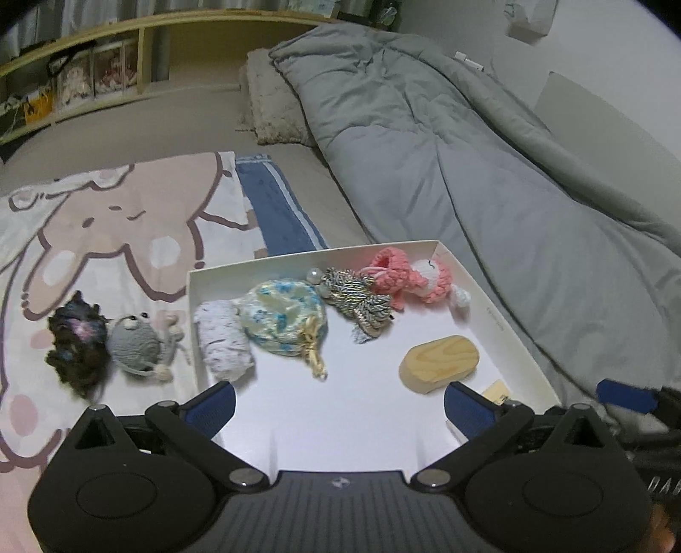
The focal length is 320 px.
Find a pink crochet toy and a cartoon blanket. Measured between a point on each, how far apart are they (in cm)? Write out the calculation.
Pink crochet toy: at (426, 279), depth: about 34.0 cm
Cartoon blanket: at (121, 235), depth: about 35.7 cm
Difference across the image: about 40.6 cm
Depth difference = 35.7 - 34.0 = 1.7 cm
Straight-line distance = sqrt(difference across the image^2 + depth difference^2) = sqrt(40.6^2 + 1.7^2) = 40.6 cm
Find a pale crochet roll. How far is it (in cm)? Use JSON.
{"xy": [223, 342], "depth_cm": 25.0}
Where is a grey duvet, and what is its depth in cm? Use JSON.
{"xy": [431, 150], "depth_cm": 47.8}
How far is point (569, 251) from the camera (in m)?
0.311
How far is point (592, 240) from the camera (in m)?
0.341
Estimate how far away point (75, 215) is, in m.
0.357
